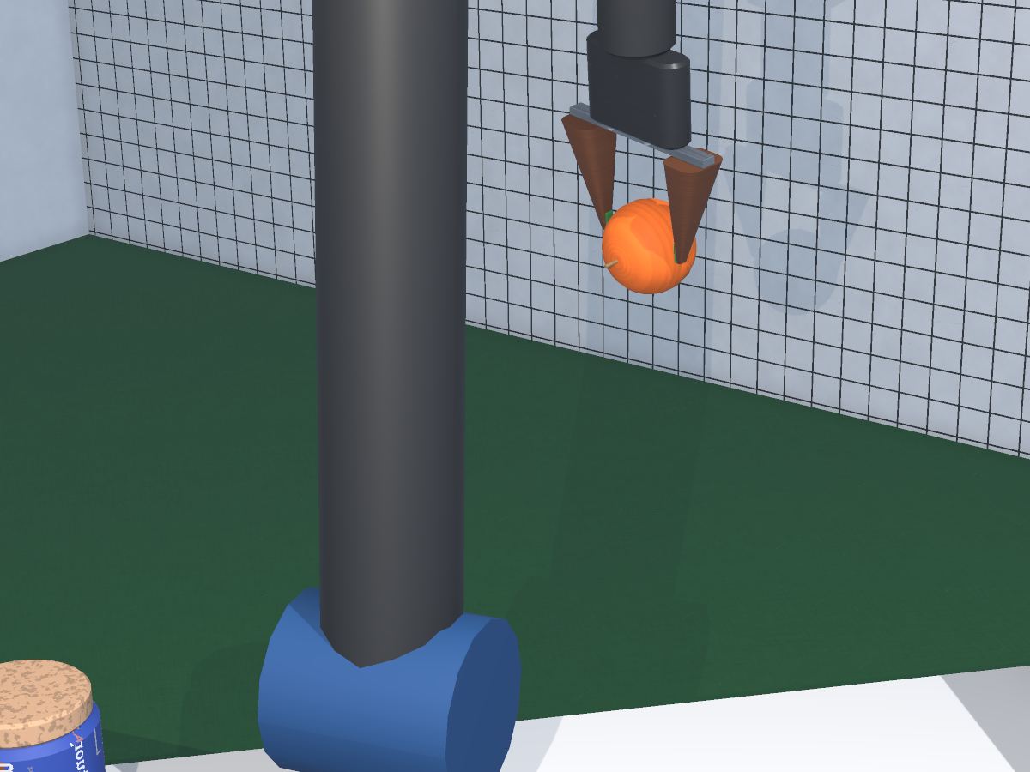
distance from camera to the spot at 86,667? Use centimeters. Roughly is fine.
292 centimeters

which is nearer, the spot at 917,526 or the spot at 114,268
The spot at 917,526

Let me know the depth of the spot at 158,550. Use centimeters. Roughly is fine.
326 centimeters

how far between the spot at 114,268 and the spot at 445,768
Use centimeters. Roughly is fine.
362 centimeters

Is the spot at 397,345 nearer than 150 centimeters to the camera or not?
Yes

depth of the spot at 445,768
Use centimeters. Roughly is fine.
110 centimeters

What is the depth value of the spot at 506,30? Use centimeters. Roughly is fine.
394 centimeters

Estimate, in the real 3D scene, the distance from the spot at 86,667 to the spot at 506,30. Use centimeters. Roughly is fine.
156 centimeters

